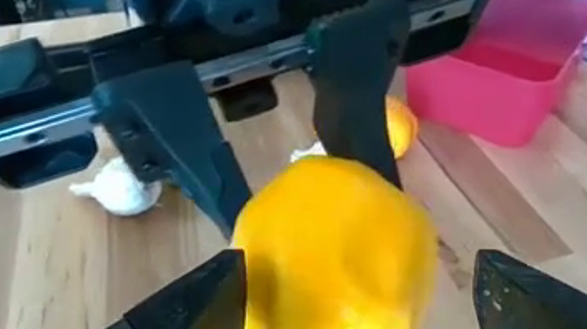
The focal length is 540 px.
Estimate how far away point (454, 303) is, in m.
0.33
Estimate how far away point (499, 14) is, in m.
0.54
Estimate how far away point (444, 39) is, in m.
0.21
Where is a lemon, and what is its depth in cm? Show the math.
Position in the image: (336, 271)
Endpoints: (235, 236), (425, 309)
Span in pixels = √((425 - 235)² + (309 - 236)²) = 204 px
Real span ≈ 4.5 cm
Depth = focal length · real span / span in pixels = 540 · 4.5 / 204 = 11.9 cm
